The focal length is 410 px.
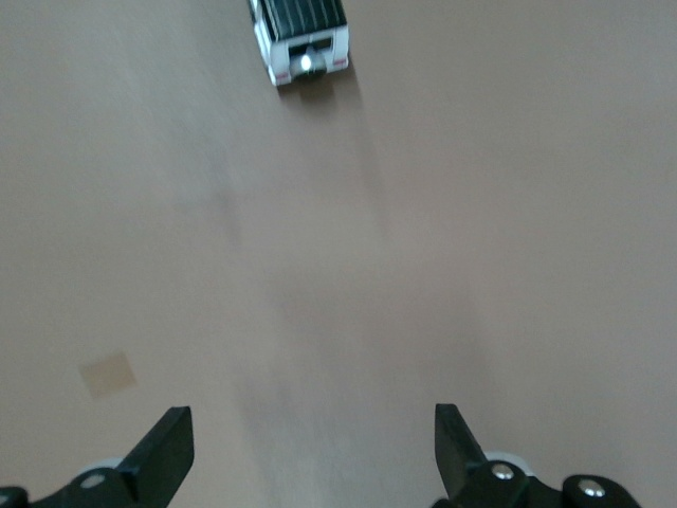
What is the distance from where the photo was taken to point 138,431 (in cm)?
26.5

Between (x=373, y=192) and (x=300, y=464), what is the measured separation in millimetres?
191

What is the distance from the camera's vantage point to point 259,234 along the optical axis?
26.8 cm

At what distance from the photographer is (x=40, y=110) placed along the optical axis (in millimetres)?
250

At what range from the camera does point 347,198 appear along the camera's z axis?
0.897 feet

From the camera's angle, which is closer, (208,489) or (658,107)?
(208,489)

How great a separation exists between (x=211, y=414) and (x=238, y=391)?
0.078ft

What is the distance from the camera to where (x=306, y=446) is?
0.278m

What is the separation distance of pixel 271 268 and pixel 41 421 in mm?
174

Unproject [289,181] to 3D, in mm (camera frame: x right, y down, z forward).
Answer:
(-34, -50, 269)

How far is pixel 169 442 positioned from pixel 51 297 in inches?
7.14

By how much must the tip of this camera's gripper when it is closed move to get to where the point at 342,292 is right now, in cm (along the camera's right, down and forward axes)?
(1.1, -3.9, 11.2)

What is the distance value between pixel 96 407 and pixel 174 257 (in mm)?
109

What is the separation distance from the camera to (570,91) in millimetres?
287

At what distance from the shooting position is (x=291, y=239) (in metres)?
0.270

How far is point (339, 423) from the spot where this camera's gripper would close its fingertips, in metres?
0.127

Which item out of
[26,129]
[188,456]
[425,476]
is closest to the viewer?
[188,456]

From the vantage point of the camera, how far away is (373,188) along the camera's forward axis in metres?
0.275

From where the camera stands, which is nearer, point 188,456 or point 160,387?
point 188,456

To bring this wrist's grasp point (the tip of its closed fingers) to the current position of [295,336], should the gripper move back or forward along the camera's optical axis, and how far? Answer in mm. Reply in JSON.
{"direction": "forward", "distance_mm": 110}

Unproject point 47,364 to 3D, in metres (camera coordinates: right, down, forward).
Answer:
(-0.187, 0.067, 0.257)

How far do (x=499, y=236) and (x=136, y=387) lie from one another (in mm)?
264

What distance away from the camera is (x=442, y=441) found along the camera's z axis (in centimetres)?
13.6

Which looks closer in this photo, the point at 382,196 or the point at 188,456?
the point at 188,456

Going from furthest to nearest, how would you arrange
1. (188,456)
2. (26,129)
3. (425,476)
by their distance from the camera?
(425,476)
(26,129)
(188,456)

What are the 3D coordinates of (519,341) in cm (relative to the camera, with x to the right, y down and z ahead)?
(12.8, 5.9, 29.2)

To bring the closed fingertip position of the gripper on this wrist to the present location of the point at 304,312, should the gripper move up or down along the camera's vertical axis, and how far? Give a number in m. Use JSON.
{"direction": "up", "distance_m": 0.026}
